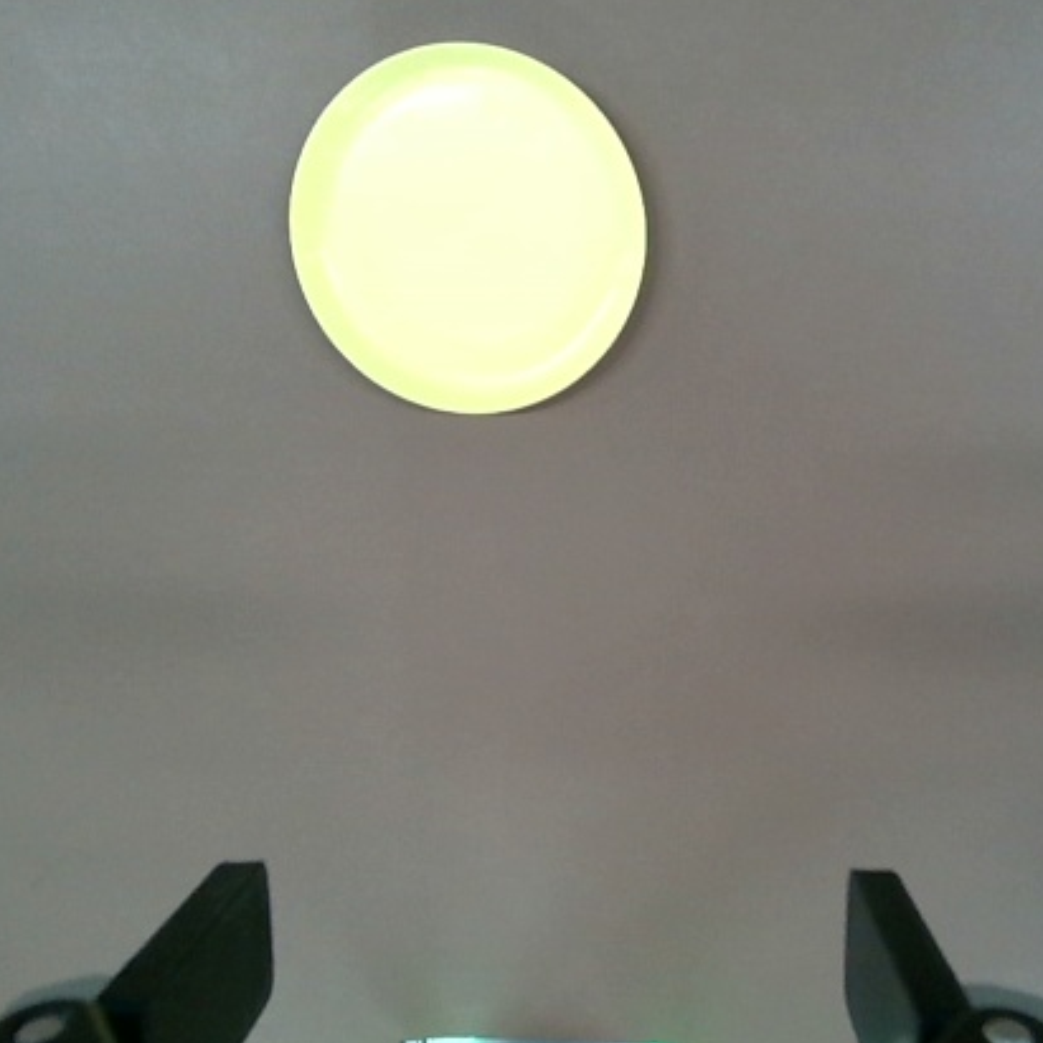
The real-world width of the yellow plate is close to 18.7 cm.
From the lens, the yellow plate is about 51.8 cm away.
